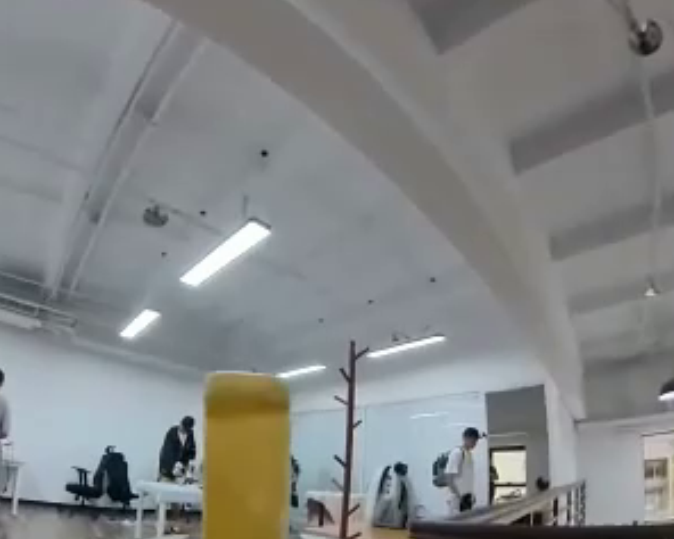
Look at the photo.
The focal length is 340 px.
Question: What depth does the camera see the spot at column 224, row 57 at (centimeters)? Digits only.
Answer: 229.9

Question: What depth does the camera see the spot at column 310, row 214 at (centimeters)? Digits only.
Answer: 382.6

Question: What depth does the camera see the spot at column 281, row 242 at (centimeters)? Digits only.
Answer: 418.1

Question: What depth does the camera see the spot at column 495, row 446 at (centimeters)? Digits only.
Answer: 465.6

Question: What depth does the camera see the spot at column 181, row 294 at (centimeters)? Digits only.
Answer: 506.8

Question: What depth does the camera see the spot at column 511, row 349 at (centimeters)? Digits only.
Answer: 517.4

